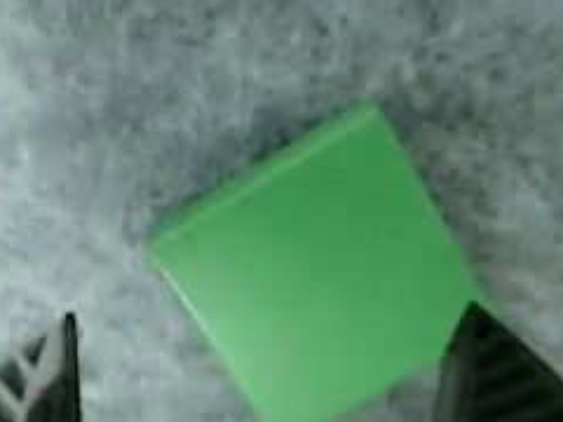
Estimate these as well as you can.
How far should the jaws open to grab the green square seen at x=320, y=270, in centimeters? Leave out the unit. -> 3.5
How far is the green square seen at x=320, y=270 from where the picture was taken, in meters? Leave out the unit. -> 0.140
